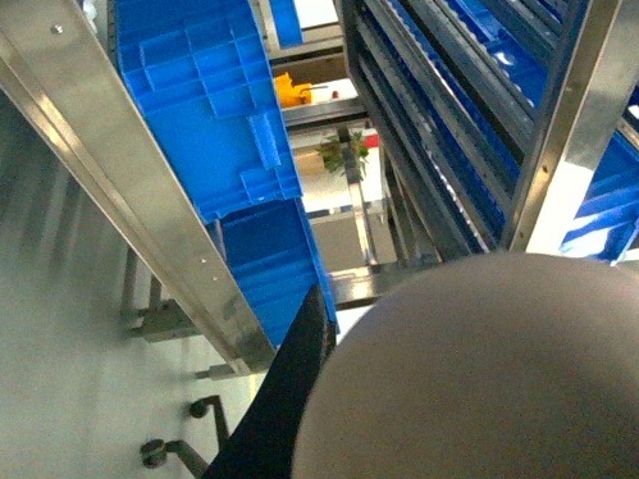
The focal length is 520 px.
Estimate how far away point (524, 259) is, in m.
0.083
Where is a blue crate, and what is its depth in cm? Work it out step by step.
Pixel: (194, 65)
Endpoints: (118, 58), (253, 16)
Apparent span = √((253 - 118)² + (58 - 16)²) = 141 px
Physical span ≈ 15.5 cm
Depth = focal length × physical span / apparent span = 520 × 15.5 / 141 = 57.2 cm
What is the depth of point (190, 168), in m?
0.690
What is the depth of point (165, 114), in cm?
62.0
